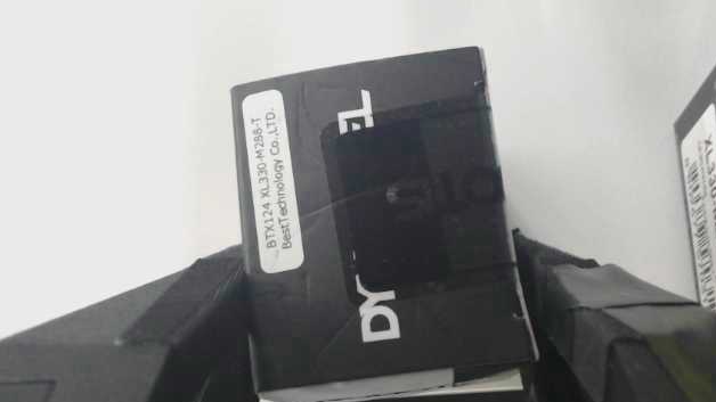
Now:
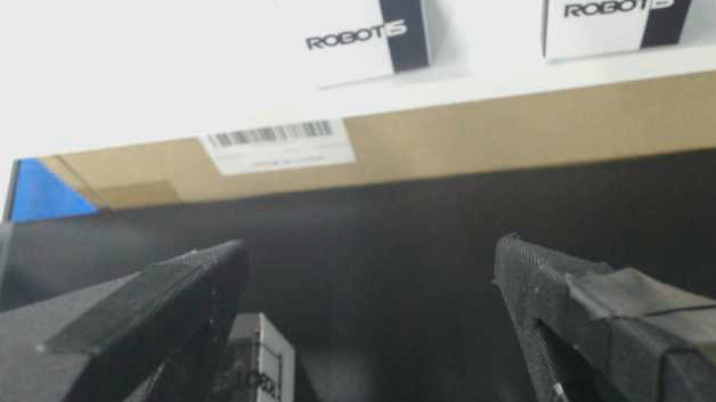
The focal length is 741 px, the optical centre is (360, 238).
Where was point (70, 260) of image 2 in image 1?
out of view
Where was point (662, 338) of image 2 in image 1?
on the gripper
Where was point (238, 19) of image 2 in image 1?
[201, 228]
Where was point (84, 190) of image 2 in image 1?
out of view
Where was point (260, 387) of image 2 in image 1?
out of view
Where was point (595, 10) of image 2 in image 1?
out of view
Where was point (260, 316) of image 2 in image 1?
out of view
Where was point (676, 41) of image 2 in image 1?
out of view
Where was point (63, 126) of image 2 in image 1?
out of view
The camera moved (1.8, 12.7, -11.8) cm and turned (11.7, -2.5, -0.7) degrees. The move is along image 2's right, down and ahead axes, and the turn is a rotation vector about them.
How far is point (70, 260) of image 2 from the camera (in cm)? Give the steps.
In image 1: out of view, so can't triangulate
Depth ≈ 39.9 cm
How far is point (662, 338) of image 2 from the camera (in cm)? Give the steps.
In image 1: it moves with the camera, so can't triangulate
Depth ≈ 9.0 cm
